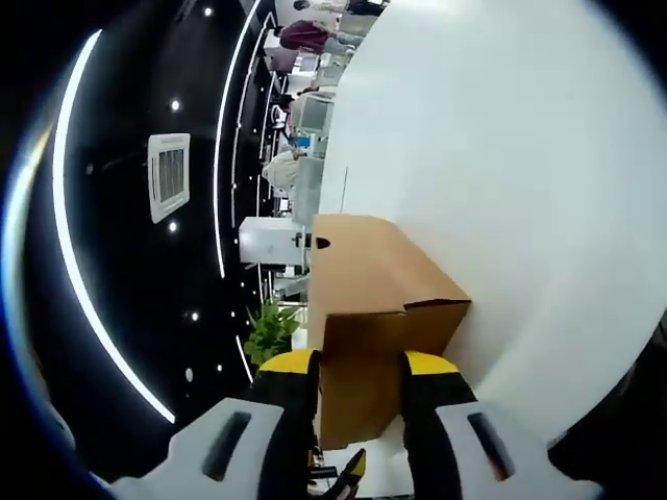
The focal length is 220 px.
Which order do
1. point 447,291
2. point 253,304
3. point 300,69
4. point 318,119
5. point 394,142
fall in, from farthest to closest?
point 253,304, point 300,69, point 318,119, point 394,142, point 447,291

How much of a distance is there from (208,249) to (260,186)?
3.00 metres

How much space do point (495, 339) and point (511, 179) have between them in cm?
10.0

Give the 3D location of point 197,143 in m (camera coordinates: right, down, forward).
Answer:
(-2.542, -1.870, 2.653)

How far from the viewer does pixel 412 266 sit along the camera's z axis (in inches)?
5.52

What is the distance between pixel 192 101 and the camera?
210.8 cm

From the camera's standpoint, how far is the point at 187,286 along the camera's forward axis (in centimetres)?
292.4

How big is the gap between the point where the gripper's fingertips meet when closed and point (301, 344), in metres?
0.79

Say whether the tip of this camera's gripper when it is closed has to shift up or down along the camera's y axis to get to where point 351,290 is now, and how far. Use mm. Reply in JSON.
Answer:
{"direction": "up", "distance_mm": 38}

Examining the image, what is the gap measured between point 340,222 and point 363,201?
8.91 inches

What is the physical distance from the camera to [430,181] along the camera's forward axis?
19.0 centimetres

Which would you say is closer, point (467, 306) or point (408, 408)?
point (408, 408)

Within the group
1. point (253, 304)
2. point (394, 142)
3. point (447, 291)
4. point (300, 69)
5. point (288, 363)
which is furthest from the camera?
point (253, 304)

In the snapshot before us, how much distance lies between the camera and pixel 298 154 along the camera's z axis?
2.62 meters

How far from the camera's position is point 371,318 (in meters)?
0.10

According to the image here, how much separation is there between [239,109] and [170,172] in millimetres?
3453

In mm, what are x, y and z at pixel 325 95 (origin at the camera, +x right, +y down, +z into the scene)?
(-290, -1955, 2152)

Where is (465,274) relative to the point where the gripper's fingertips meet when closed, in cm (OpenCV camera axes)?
(7.4, -4.1, 1.7)

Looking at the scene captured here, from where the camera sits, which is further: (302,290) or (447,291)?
(302,290)

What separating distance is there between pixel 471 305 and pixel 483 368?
0.152ft

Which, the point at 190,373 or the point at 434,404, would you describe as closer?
the point at 434,404

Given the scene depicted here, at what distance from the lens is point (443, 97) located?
6.06 inches

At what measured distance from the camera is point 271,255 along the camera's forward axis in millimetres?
5780

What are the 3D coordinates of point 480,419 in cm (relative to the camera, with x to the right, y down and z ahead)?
(4.4, 5.5, 4.7)

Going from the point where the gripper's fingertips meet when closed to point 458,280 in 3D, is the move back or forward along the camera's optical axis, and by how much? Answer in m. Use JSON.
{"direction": "forward", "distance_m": 0.024}

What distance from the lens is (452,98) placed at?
0.465ft

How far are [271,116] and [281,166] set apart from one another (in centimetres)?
120.1
